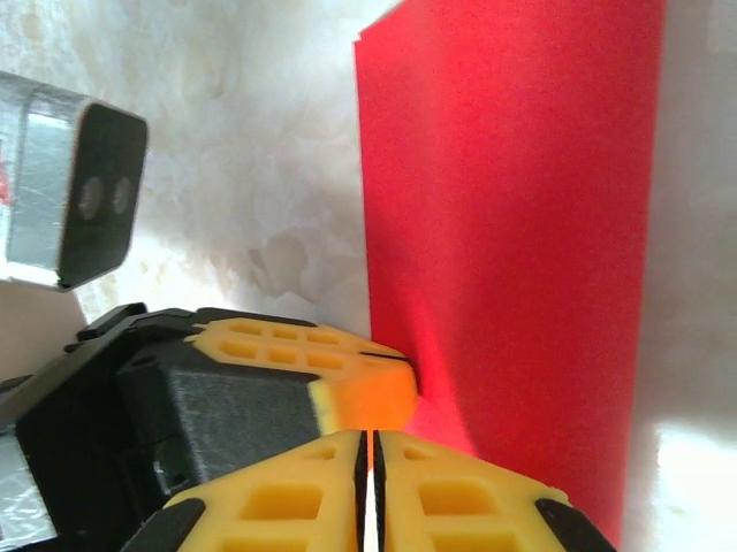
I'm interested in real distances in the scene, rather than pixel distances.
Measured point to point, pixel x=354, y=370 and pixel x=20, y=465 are 2.9 inches apart.
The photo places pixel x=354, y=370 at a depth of 4.8 inches.
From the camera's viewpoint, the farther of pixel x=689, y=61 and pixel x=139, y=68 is pixel x=139, y=68.
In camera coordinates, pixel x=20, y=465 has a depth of 3.2 inches.
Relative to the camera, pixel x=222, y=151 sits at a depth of 7.6 inches.
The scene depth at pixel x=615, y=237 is 3.7 inches.
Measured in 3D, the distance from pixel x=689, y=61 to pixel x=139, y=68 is 9.5 inches.
